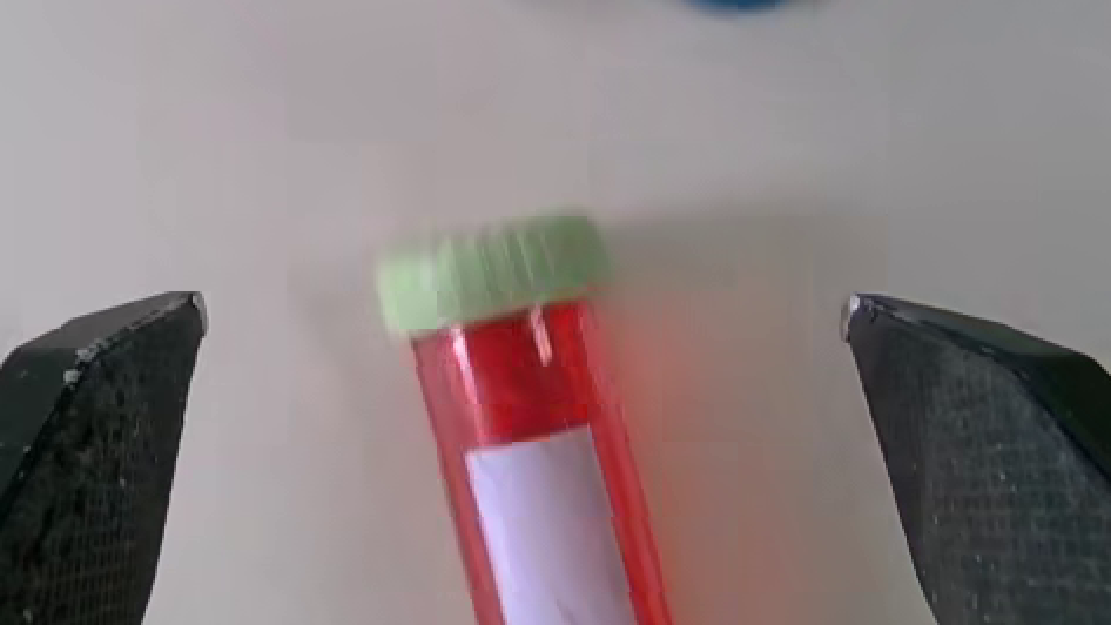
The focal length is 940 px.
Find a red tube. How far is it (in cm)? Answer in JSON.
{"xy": [539, 466], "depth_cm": 13.1}
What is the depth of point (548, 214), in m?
0.154
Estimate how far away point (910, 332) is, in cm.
8.7
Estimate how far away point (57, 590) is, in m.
0.066
